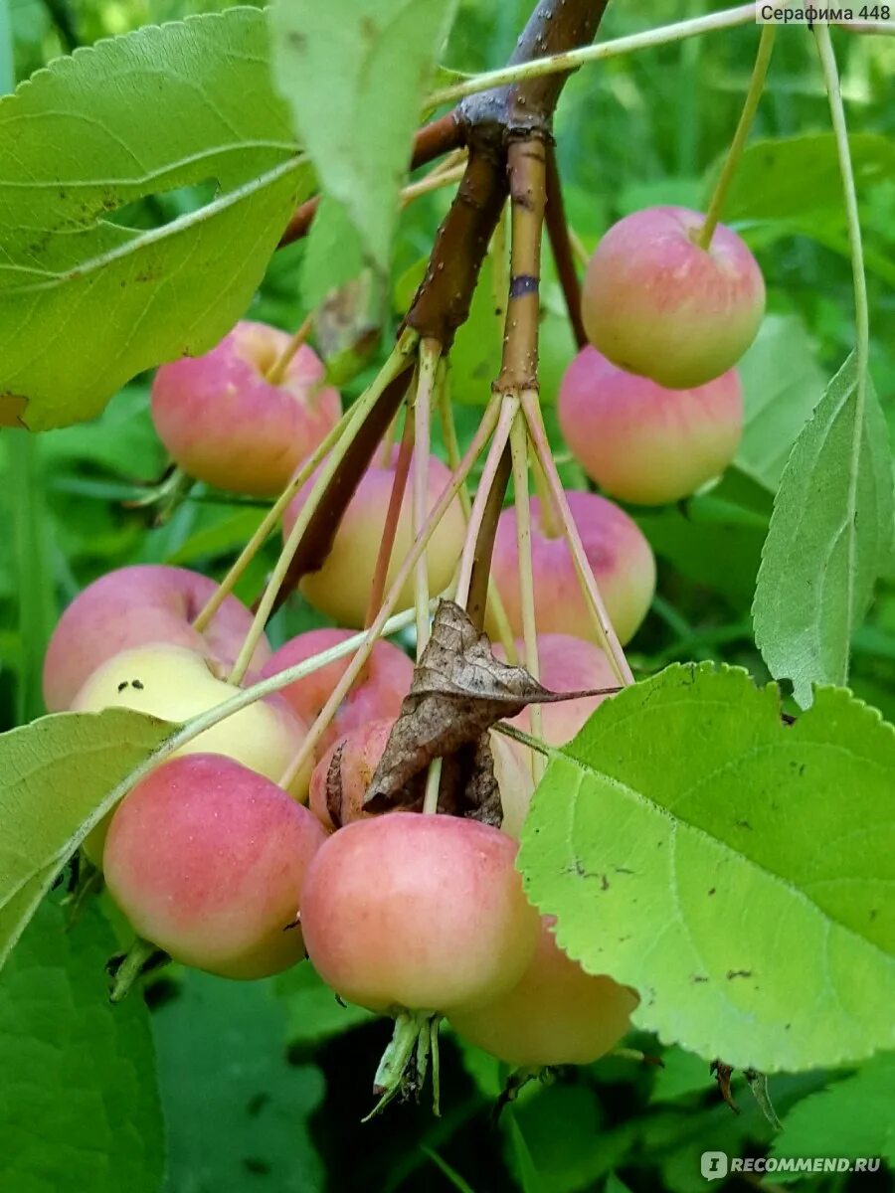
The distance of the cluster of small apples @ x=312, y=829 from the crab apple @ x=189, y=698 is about 2.9 cm.
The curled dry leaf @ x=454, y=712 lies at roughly 25.7 cm from the camera.
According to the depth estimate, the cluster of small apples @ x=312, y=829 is 26.5 cm from the camera.
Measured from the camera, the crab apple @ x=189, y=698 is 27.8 cm away.
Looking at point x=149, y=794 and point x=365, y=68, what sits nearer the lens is point x=365, y=68.
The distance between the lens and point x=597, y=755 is 25.7 cm.
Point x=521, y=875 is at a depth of 24.6 cm.
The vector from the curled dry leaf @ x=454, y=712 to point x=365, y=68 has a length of 8.8 cm.
